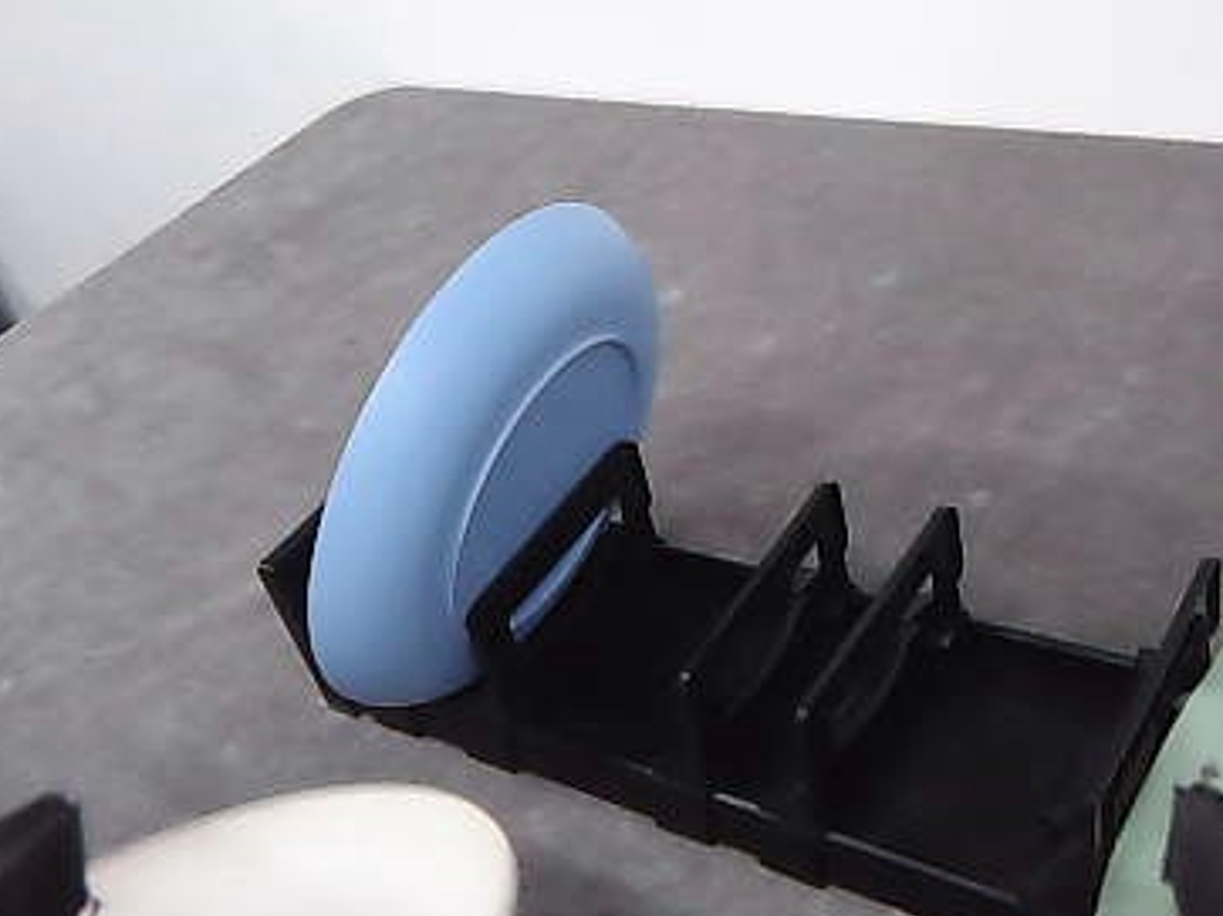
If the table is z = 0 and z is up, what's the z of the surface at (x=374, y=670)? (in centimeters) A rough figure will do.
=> It's 8 centimetres up.
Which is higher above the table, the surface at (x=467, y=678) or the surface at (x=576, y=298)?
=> The surface at (x=576, y=298) is higher.
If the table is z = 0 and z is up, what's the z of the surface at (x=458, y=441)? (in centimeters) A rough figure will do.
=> It's 15 centimetres up.
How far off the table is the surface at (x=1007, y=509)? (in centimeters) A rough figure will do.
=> It's 0 centimetres up.
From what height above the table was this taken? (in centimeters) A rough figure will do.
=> It's 42 centimetres up.
